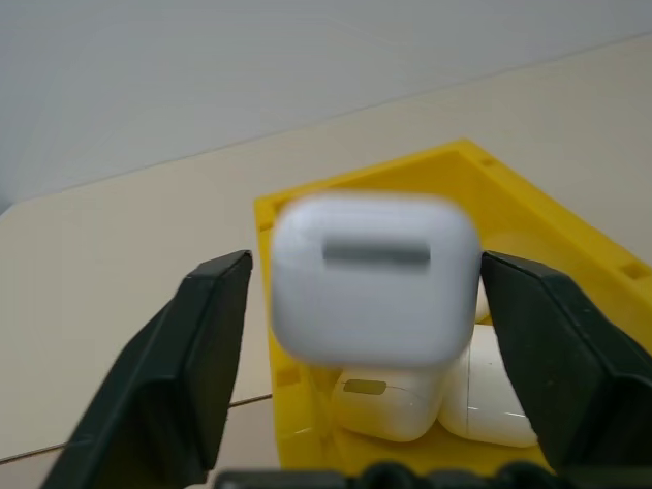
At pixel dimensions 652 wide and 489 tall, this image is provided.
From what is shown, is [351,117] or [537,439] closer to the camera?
[537,439]

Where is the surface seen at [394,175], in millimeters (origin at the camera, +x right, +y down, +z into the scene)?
(33, -34, 200)

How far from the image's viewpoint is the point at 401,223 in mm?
85

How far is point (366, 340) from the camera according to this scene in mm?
90

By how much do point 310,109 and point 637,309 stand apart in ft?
1.42

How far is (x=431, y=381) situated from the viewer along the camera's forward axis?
15.2 cm

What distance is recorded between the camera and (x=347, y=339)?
0.297ft

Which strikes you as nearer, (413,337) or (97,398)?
(97,398)

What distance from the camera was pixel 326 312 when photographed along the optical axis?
0.09 meters

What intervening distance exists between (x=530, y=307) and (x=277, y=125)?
0.46 metres

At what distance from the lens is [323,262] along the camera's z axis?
0.292ft

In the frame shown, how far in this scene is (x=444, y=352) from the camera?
90mm

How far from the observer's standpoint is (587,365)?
6.1cm

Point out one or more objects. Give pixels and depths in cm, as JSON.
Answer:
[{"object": "bin", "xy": [534, 216], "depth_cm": 14.8}, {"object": "blurred white case", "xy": [373, 280], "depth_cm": 8.9}]

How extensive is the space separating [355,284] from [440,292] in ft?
0.06

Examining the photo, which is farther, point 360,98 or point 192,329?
point 360,98

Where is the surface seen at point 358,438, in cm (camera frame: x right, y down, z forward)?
(1.3, 7.9, 16.4)
